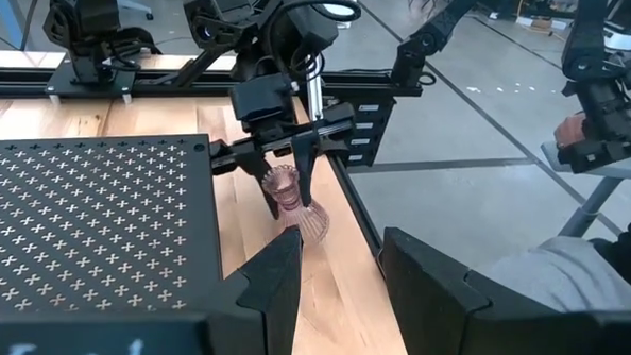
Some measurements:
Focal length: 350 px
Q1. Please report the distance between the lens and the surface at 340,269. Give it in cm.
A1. 39.2 cm

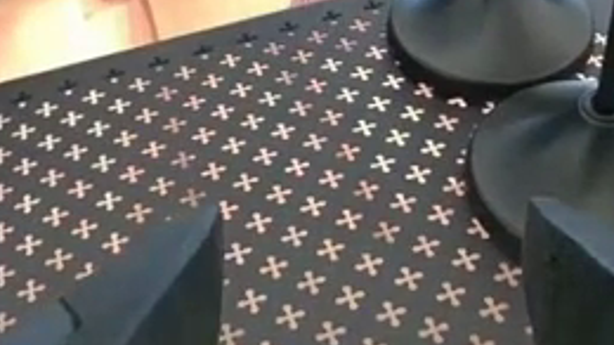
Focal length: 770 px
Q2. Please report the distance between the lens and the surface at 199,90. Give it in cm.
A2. 25.7 cm

